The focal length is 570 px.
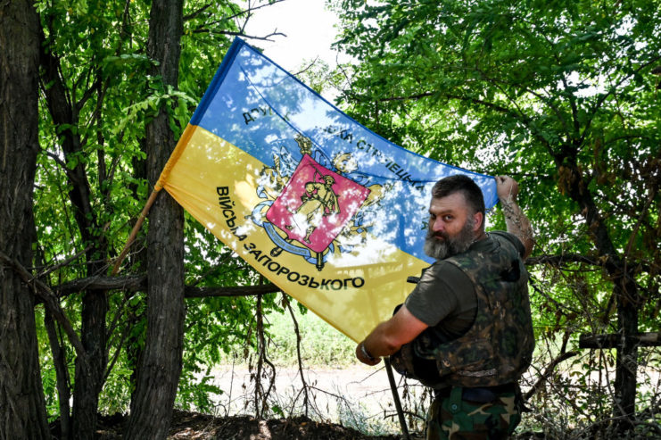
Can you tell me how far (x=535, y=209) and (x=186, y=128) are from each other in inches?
145

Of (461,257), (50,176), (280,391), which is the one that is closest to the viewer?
(461,257)

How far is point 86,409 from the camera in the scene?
4.60m

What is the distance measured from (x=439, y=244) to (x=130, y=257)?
3960 millimetres

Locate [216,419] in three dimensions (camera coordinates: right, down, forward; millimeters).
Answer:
(-1182, 2059, 5898)

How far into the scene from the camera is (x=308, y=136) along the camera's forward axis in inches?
166

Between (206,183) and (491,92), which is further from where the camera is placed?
(491,92)

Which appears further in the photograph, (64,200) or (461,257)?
(64,200)

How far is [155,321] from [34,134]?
1646 millimetres

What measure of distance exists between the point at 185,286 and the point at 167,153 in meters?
1.10

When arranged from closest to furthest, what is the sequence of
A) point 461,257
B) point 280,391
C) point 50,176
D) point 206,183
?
point 461,257 < point 206,183 < point 50,176 < point 280,391

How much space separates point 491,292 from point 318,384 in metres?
7.79

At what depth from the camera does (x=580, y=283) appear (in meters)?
4.53

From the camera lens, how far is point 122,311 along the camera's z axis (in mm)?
5227

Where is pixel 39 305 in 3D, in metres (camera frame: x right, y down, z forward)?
(-2.80, 0.82, 5.49)

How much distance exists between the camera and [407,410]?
553 cm

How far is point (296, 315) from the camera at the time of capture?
13.6 metres

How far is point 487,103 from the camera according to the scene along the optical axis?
568 cm

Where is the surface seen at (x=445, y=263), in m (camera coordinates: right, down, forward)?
(0.51, 0.20, 2.54)

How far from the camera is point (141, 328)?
529cm

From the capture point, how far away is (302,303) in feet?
12.9

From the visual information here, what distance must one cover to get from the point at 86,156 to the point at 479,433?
12.9ft

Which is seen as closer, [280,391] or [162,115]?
[162,115]
